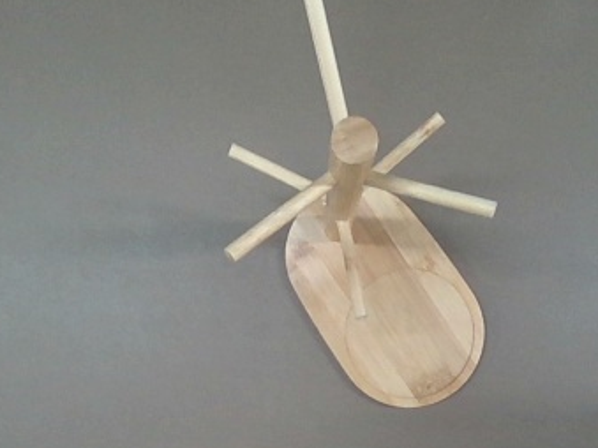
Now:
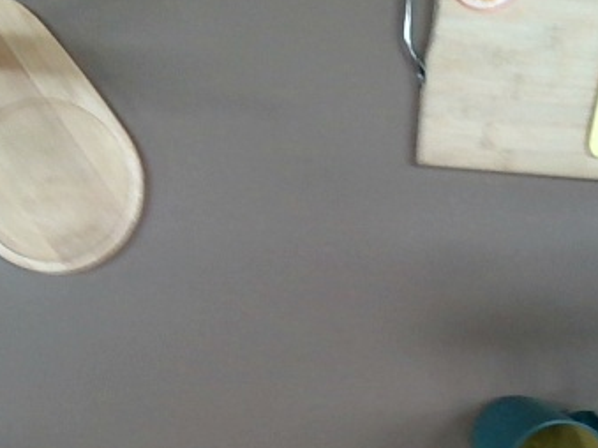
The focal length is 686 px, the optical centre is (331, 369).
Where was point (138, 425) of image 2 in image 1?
out of view
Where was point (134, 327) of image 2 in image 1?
out of view
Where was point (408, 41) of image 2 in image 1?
out of view
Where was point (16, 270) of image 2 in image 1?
[373, 405]
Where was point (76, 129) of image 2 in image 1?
[433, 291]
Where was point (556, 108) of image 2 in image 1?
out of view
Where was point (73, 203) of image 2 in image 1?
[427, 350]
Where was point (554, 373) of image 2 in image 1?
out of view
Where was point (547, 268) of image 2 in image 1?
out of view
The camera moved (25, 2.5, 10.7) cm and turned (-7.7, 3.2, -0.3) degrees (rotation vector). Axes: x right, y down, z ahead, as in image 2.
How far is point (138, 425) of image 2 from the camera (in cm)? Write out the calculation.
Match in image 1: out of view, so can't triangulate
Estimated depth ≈ 56.5 cm
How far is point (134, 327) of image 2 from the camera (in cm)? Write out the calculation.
Match in image 1: out of view, so can't triangulate
Estimated depth ≈ 55.1 cm
